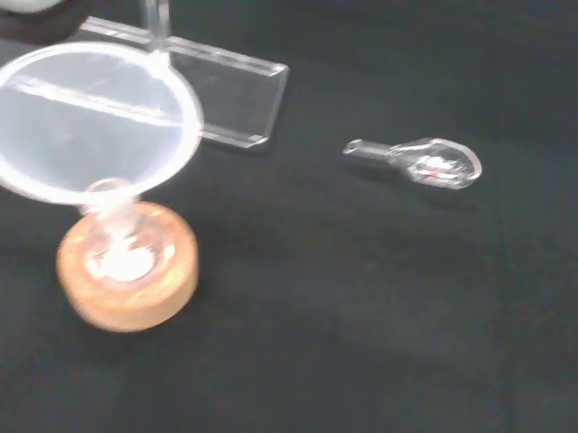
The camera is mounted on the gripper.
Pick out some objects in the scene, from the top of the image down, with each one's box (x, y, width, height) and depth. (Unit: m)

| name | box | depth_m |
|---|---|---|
| clear acrylic stand | [0, 0, 289, 150] | 0.475 |
| clear glass flask | [343, 138, 139, 51] | 0.445 |
| round wooden stand | [57, 202, 142, 130] | 0.327 |

